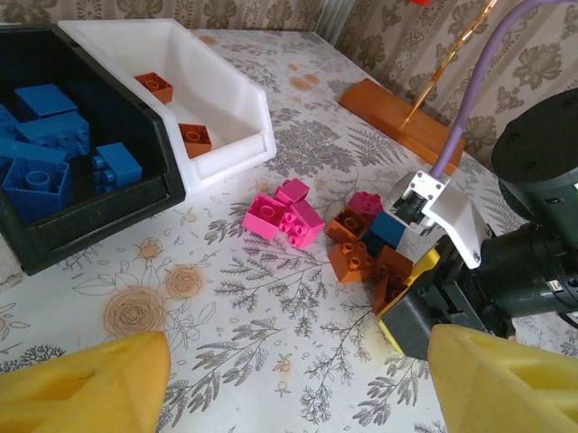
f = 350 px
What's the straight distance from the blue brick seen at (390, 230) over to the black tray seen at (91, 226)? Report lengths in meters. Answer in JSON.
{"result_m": 0.26}

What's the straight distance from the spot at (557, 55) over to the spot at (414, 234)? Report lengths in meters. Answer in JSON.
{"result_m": 0.40}

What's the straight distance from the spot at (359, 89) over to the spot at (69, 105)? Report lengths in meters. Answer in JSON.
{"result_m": 0.44}

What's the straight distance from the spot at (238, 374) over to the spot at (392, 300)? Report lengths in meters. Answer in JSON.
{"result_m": 0.14}

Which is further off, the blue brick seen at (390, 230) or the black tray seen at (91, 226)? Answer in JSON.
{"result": "blue brick"}

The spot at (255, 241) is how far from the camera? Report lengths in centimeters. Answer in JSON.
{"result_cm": 32}

